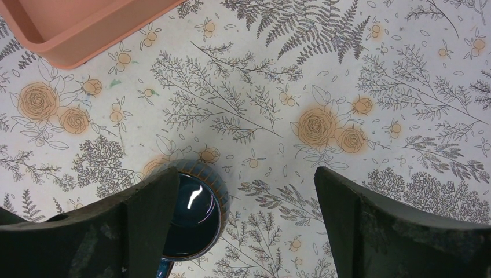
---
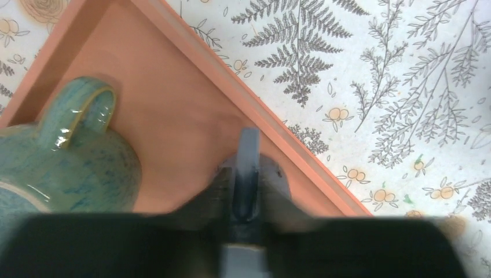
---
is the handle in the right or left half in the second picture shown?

Left.

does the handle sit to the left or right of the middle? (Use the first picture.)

Left.

